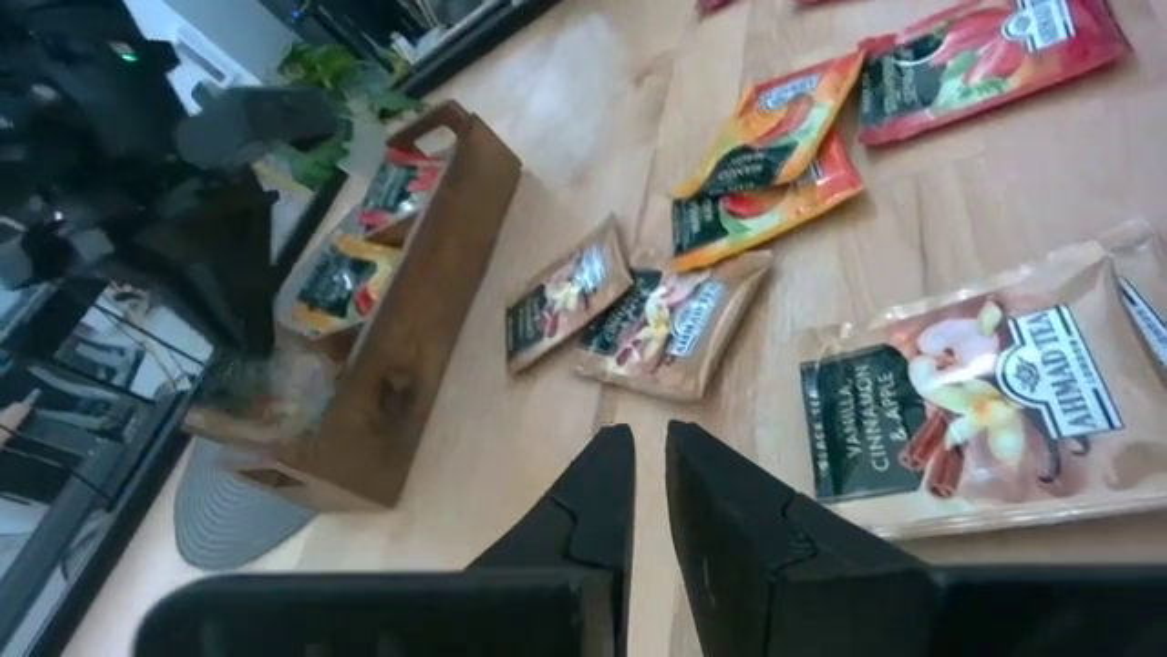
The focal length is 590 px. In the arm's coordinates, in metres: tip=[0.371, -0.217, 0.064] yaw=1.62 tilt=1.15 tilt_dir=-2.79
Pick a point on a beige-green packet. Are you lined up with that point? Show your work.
Beige-green packet: at (967, 393)
Going straight down, the gripper lands at: (782, 557)
Offset right in the picture ≈ 0.055 m
Offset up in the picture ≈ 0.022 m
Picture right, in the arm's axes = (cos(yaw), sin(yaw)) = (cos(1.62), sin(1.62)) = (-0.049, 0.999)
Picture up, in the arm's axes = (-sin(yaw), cos(yaw)) = (-0.999, -0.049)
Move = offset right × picture right + offset up × picture up = 0.055 × (-0.049, 0.999) + 0.022 × (-0.999, -0.049) = (-0.025, 0.054) m
New position = tip + move = (0.371, -0.217) + (-0.025, 0.054) = (0.346, -0.163) m
Distance to move = √((-0.025)² + 0.054²) = 0.060 m
Lined up (within 0.02 m)? 0.060 ≥ 0.02, so no
